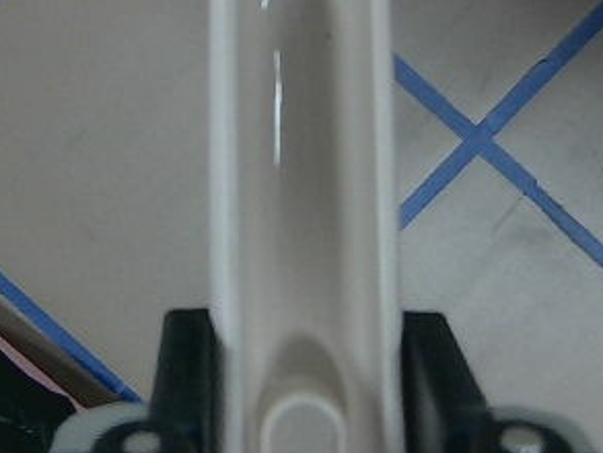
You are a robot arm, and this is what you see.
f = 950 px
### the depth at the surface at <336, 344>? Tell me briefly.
15.6 cm or so.

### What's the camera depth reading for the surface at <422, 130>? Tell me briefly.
48.0 cm or so.

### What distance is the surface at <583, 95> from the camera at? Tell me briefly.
About 47.4 cm from the camera.

